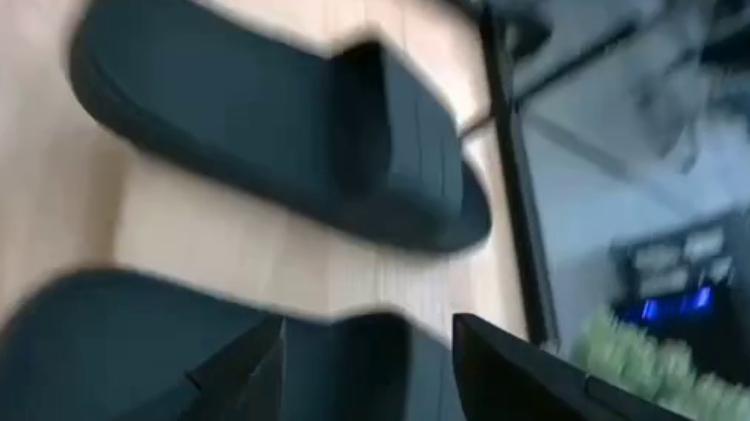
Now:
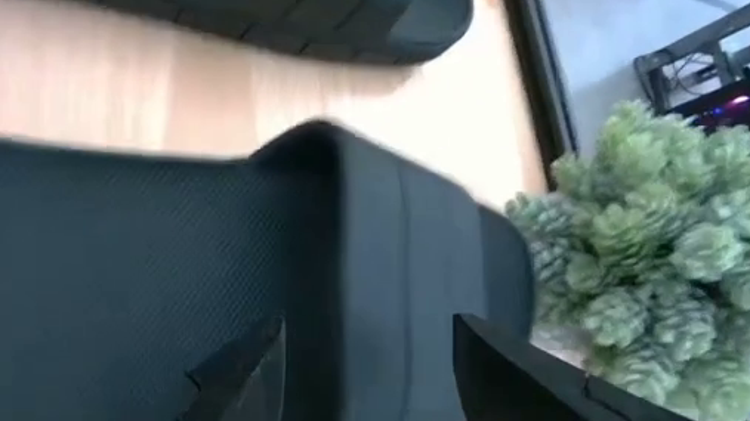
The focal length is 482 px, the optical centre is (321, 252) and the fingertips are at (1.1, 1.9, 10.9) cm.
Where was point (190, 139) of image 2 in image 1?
[283, 294]
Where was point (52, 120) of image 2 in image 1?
[196, 268]
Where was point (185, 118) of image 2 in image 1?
[282, 278]
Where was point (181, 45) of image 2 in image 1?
[289, 222]
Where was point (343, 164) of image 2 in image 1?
[403, 342]
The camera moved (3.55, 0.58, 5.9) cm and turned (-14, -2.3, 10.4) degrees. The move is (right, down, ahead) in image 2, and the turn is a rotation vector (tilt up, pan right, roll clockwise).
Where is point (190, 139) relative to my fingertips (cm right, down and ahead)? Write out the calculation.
In image 1: (283, 294)
Lens distortion: small
With the camera's turn undone = (283, 294) rotated by (14, 2.3, -10.4) degrees = (300, 181)
Shift in x = 300 − 190 = 110 px
Pixels from centre = 300 − 321 = -21 px
Depth = (focal length × move right − pixels from centre × move ahead) / shift = (482 × 3.55 − (-21) × 5.9) / 110 = (1711.1 − (-123.9)) / 110 = 1835 / 110 = 16.7 cm
Right of the camera = (x − centre x) × depth / focal length = (190 − 321) × 16.7 / 482 = -4.5 cm
Down from the camera = (y − centre y) × depth / focal length = (139 − 252) × 16.7 / 482 = -3.9 cm
From the fingertips = (right, down, depth) − fingertips = (-4.5, -3.9, 16.7) − (1.1, 1.9, 10.9) = (-5.6, -5.8, 5.8) cm
Between the fingers? no
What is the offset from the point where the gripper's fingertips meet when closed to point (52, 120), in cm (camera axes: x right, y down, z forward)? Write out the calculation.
In image 1: (196, 268)
Lens distortion: small
With the camera's turn undone = (196, 268) rotated by (14, 2.3, -10.4) degrees = (209, 171)
Shift in x = 209 − 52 = 157 px
Pixels from centre = 209 − 321 = -112 px
Depth = (focal length × move right − pixels from centre × move ahead) / shift = (482 × 3.55 − (-112) × 5.9) / 157 = (1711.1 − (-660.8)) / 157 = 2371.9 / 157 = 15.1 cm
Right of the camera = (x − centre x) × depth / focal length = (52 − 321) × 15.1 / 482 = -8.4 cm
Down from the camera = (y − centre y) × depth / focal length = (120 − 252) × 15.1 / 482 = -4.1 cm
From the fingertips = (right, down, depth) − fingertips = (-8.4, -4.1, 15.1) − (1.1, 1.9, 10.9) = (-9.5, -6.0, 4.2) cm
Between the fingers? no
